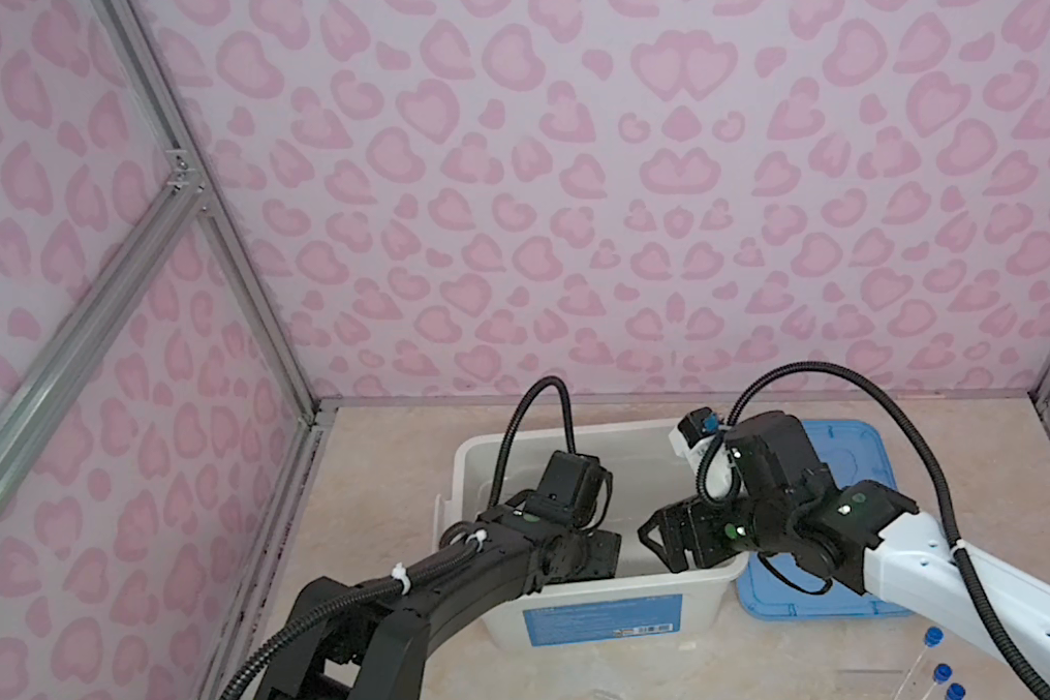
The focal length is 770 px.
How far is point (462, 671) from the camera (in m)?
0.938
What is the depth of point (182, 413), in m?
0.961
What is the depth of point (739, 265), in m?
1.086
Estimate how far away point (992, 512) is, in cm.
108.9
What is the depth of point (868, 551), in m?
0.580
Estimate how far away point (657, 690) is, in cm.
92.3
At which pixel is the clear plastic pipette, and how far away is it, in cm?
(601, 694), 92.3 cm
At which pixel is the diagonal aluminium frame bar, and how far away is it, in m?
(75, 342), 0.737 m
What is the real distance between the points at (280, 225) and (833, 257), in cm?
75.0
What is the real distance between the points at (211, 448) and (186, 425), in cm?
6.5
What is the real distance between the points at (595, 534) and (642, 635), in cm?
15.4
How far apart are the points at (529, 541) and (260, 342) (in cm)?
69.7
